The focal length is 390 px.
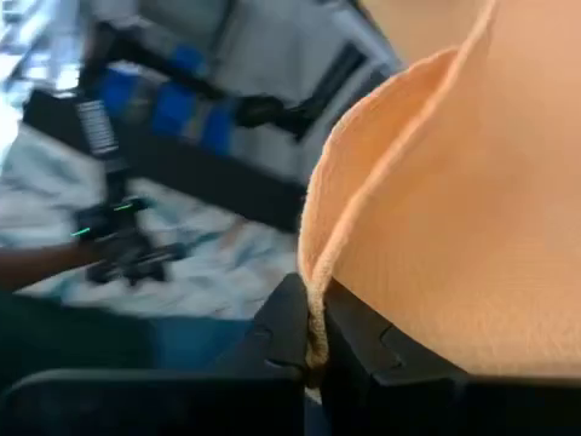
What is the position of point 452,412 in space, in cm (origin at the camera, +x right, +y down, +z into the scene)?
(1.6, 1.9, 3.9)

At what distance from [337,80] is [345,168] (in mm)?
596

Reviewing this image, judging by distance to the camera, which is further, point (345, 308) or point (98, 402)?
point (345, 308)

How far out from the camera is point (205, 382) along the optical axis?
0.03 metres

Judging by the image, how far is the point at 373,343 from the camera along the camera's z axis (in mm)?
67

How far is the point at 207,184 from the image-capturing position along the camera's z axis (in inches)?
82.85

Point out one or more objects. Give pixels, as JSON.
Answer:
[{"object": "cloth", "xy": [492, 182]}]

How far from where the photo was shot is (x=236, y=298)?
2.17 m

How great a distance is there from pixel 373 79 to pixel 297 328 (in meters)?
0.60

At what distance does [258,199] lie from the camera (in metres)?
2.23

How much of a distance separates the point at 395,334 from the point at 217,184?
2.11 m

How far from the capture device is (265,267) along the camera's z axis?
2.31 m

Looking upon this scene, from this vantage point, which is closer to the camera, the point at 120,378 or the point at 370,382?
the point at 120,378

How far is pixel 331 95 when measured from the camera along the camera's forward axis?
0.71 m

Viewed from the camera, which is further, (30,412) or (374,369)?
(374,369)

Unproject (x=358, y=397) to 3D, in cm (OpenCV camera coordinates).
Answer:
(1.1, 3.0, 6.5)

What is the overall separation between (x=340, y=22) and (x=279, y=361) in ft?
1.99

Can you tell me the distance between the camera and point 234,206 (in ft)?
7.14
